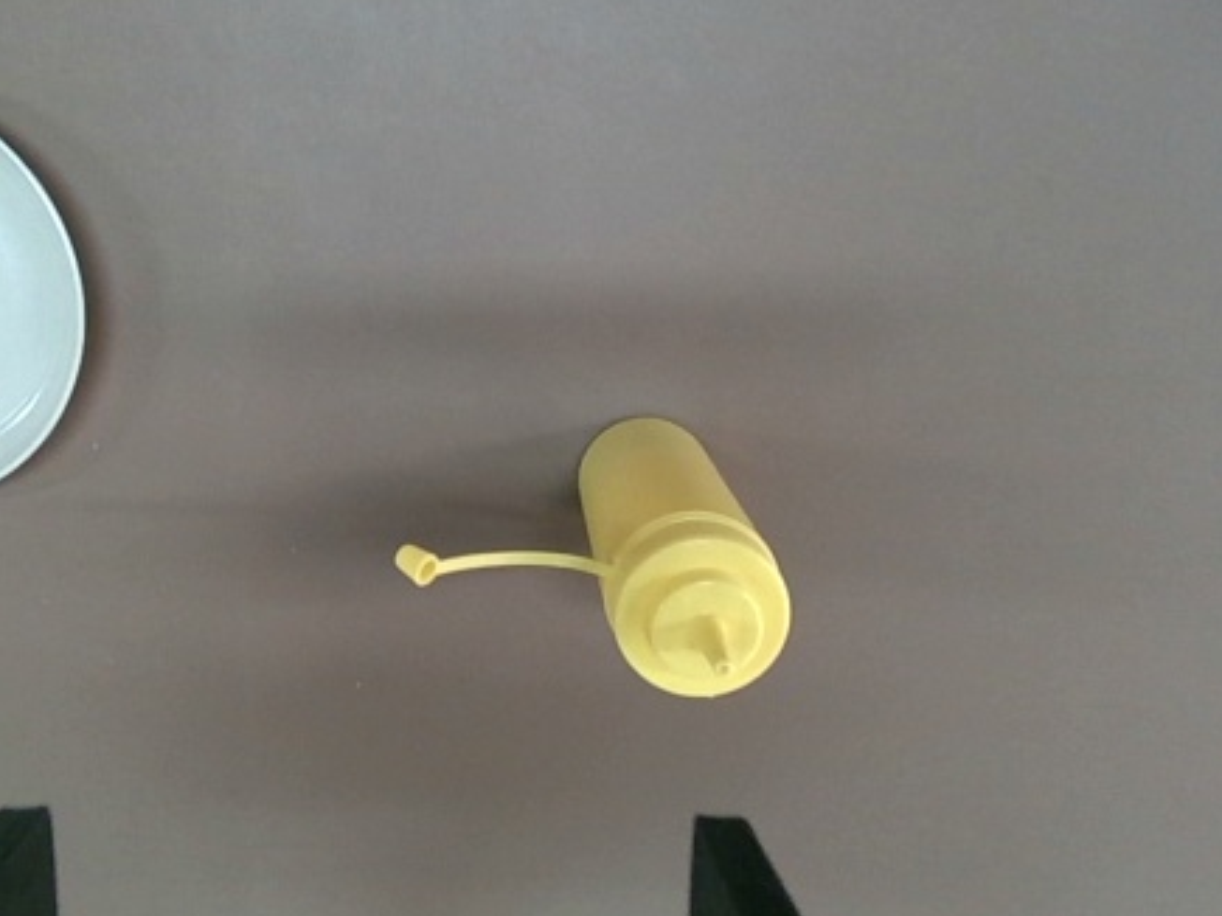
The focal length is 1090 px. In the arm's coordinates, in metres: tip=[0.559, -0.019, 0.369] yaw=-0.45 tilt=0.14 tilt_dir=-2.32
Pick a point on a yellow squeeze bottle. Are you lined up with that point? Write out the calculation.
Yellow squeeze bottle: pixel (692, 583)
Spot straight below the gripper: (453, 380)
Gap right in the picture ≈ 0.082 m
Gap up in the picture ≈ -0.030 m
Picture right, in the arm's axes = (cos(yaw), sin(yaw)) = (cos(-0.45), sin(-0.45)) = (0.900, -0.435)
Picture up, in the arm's axes = (-sin(yaw), cos(yaw)) = (0.435, 0.900)
Move = gap right × picture right + gap up × picture up = 0.082 × (0.900, -0.435) + (-0.030) × (0.435, 0.900) = (0.061, -0.063) m
New position = tip + move = (0.559, -0.019) + (0.061, -0.063) = (0.620, -0.082) m
Distance to move = √(0.061² + (-0.063)²) = 0.088 m
Lined up (within 0.02 m)? 0.088 ≥ 0.02, so no
